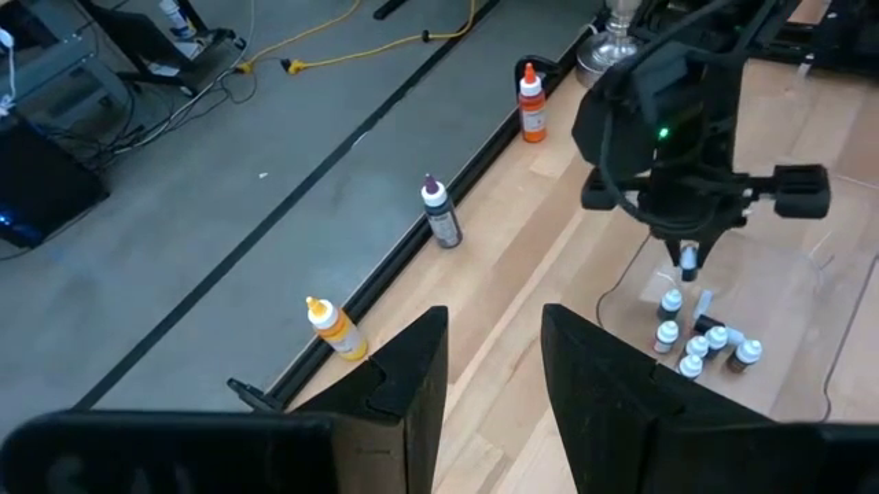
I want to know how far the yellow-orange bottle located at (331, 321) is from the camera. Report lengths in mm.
452 mm.
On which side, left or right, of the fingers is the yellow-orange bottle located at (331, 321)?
Left.
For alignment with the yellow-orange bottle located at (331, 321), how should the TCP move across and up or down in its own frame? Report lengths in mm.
125 mm left, 166 mm down.
